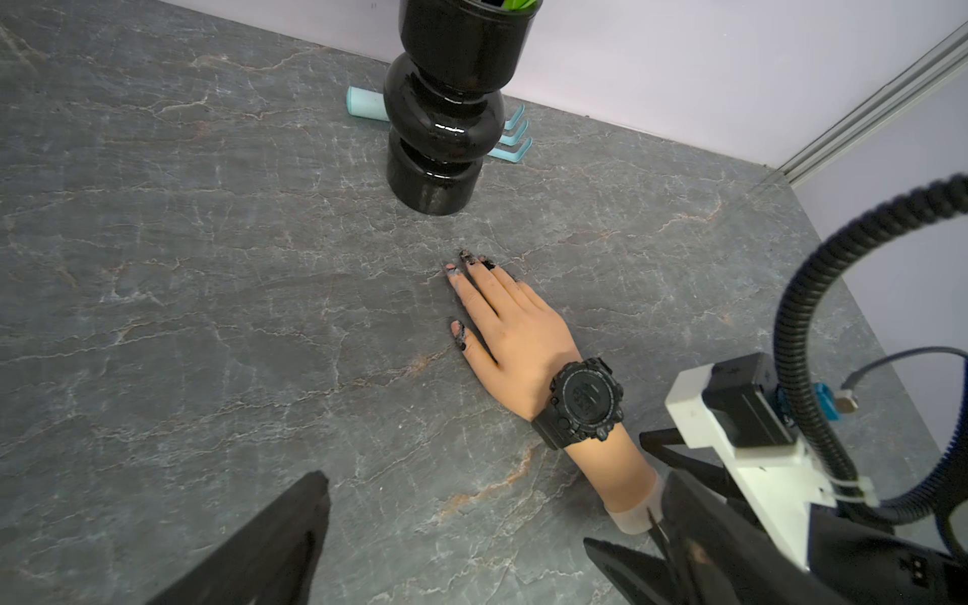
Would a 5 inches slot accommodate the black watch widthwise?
Yes

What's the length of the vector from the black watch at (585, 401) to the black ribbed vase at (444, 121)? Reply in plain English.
Straight-line distance, the black watch to the black ribbed vase: 8.9 inches.

